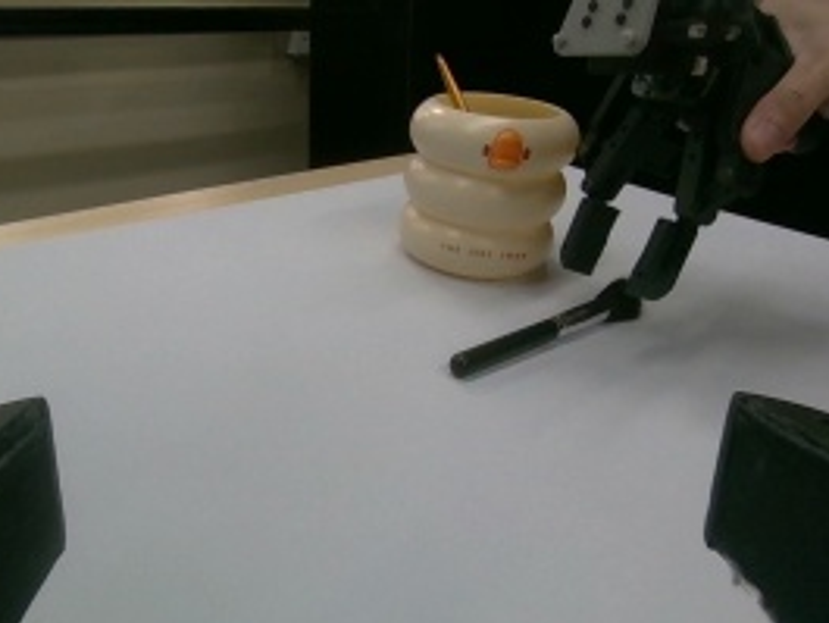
Q1. Let's figure out how wide the cream ringed holder at pixel (486, 189) is. I need it in centimeters.
A1. around 9.7 centimeters

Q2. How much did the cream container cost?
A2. I can't tell its price from the photo.

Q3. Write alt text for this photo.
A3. A hand-held black gripper reaches toward a brush on a white tabletop, near a cream holder.

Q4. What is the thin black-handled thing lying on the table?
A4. A makeup brush

